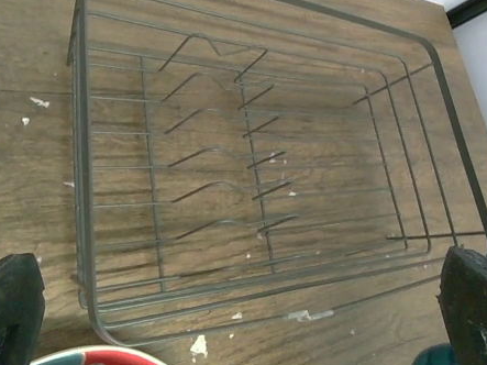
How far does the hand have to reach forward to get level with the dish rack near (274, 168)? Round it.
about 32 cm
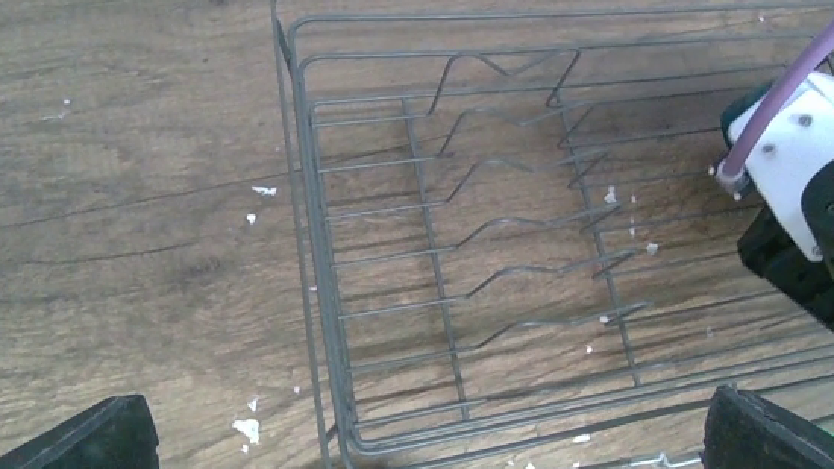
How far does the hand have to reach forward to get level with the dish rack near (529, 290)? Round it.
about 25 cm
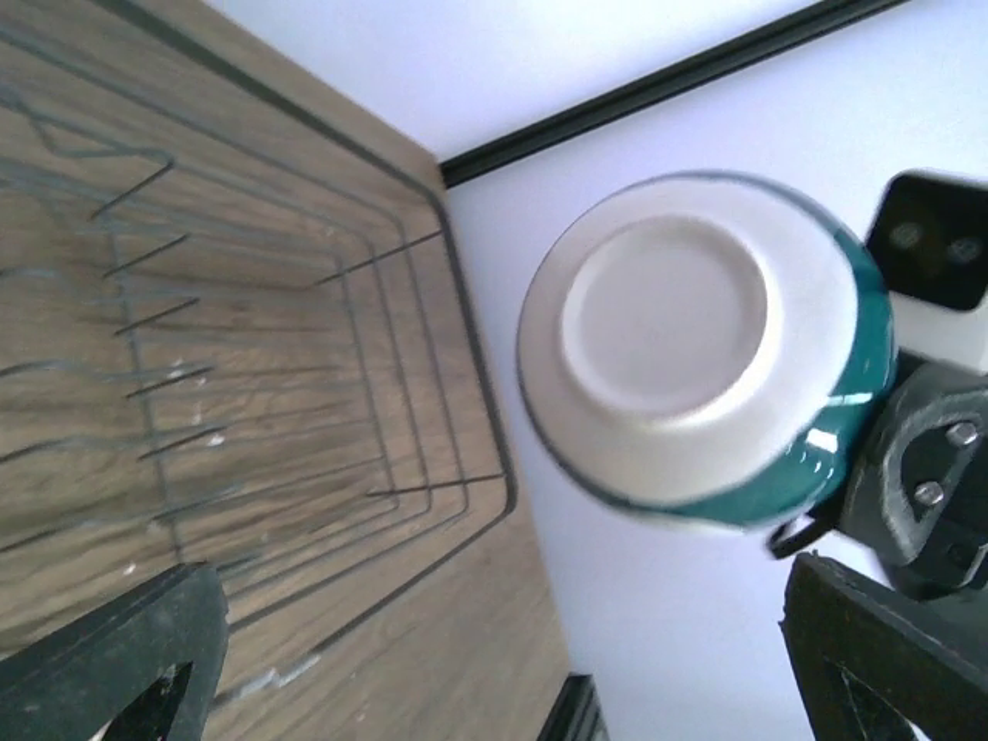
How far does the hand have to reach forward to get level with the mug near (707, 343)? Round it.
about 7 cm
